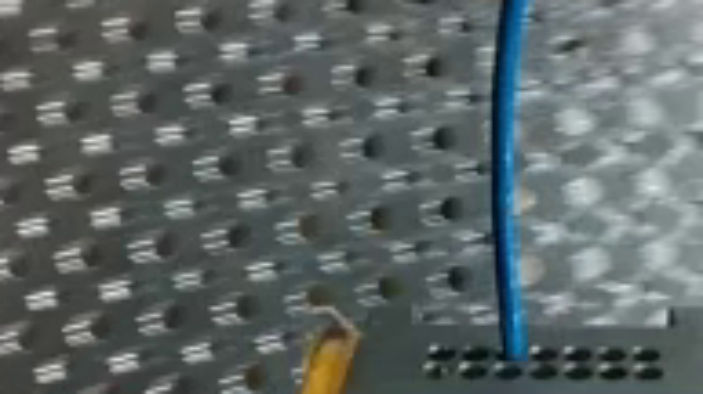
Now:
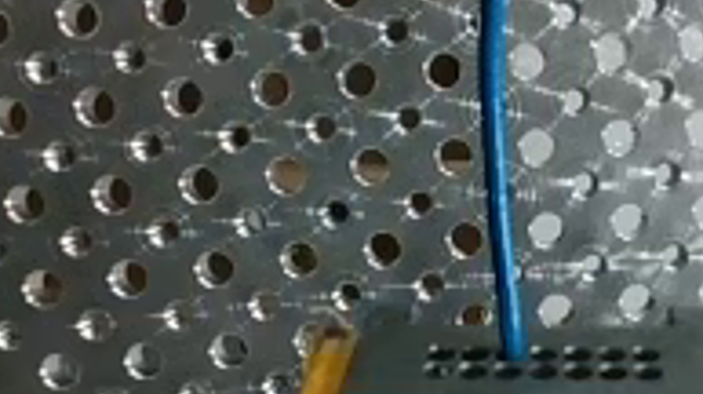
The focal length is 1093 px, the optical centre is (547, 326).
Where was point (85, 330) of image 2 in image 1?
out of view
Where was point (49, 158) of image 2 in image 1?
[122, 362]
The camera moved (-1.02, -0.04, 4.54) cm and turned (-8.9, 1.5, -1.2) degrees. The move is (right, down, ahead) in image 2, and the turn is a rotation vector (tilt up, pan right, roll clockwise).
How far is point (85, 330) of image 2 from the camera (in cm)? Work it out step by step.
In image 1: out of view, so can't triangulate
Depth ~ 27.0 cm
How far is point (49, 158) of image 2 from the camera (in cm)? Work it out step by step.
In image 1: (122, 362)
Lens distortion: small
With the camera's turn undone = (122, 362) rotated by (8.9, -1.5, 1.2) degrees = (86, 182)
Disparity in x = 86 - 49 = 37 px
Pixels from centre = 86 - 547 = -461 px
Depth = (focal length * move right - pixels from centre * move ahead) / disparity = (1093 * (-1.02) - (-461) * 4.54) / 37 = (-1114.86 - (-2092.94)) / 37 = 978.08 / 37 = 26.4 cm
